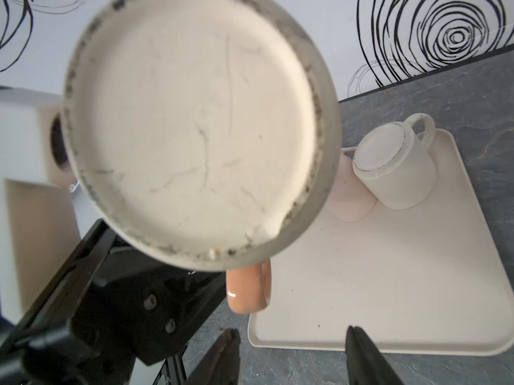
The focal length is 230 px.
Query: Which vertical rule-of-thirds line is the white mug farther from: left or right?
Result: left
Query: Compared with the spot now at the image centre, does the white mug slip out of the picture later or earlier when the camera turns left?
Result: earlier
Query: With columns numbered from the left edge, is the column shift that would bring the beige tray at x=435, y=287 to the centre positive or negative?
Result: negative
